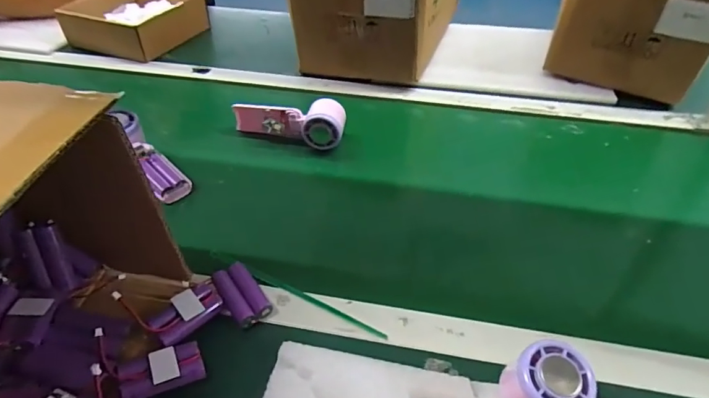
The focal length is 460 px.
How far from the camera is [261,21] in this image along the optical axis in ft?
3.370

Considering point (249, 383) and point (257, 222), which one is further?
point (257, 222)

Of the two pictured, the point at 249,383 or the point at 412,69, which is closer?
the point at 249,383

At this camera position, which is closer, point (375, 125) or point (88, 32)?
point (375, 125)

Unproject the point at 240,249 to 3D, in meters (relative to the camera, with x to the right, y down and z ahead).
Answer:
(-0.134, 0.059, 0.541)

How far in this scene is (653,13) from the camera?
0.675m

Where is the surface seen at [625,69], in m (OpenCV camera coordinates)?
(0.431, -0.206, 0.733)

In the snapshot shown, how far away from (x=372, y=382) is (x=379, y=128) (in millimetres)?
404

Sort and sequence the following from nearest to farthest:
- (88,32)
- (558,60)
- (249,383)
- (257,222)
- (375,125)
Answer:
(249,383), (257,222), (375,125), (558,60), (88,32)

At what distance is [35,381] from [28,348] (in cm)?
3.0

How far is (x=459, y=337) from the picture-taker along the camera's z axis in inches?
17.34

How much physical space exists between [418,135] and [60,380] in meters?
0.527

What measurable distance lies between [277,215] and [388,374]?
25.8 centimetres

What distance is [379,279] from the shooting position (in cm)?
60.4

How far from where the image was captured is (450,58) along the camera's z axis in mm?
843

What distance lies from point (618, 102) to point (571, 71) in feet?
0.304

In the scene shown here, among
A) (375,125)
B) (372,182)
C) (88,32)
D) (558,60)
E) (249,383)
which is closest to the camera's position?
(249,383)

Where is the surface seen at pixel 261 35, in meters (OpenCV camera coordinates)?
(-0.195, -0.343, 0.967)

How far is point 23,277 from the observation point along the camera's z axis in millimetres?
440

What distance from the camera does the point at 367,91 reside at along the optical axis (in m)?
0.771

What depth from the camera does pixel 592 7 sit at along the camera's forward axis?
2.339 ft

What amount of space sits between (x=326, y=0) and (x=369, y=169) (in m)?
0.288

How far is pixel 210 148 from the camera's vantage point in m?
0.670
